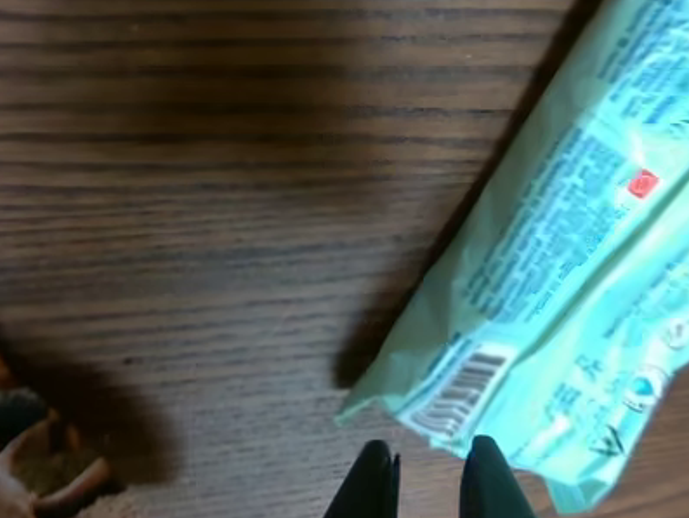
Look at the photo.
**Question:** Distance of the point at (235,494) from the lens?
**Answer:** Close to 0.152 meters.

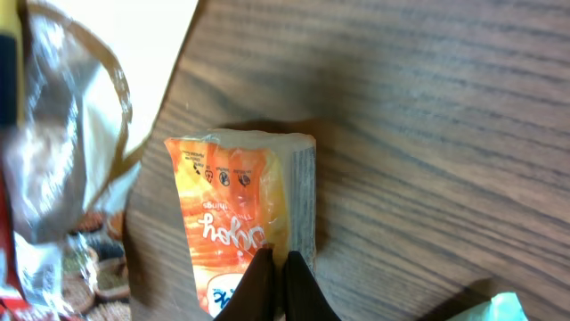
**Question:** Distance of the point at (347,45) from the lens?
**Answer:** Close to 0.115 meters.

